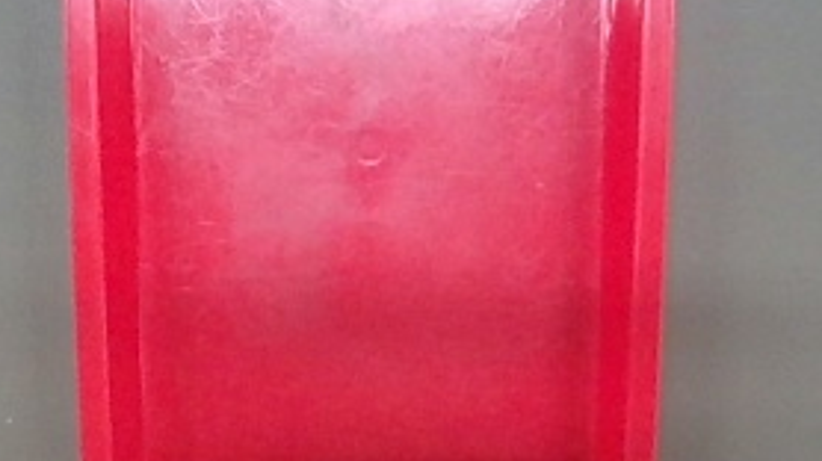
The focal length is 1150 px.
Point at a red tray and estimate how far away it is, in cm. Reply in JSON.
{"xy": [374, 51], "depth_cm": 52.3}
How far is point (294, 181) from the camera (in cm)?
53.3
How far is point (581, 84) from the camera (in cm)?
52.3
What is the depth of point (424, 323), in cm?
54.3
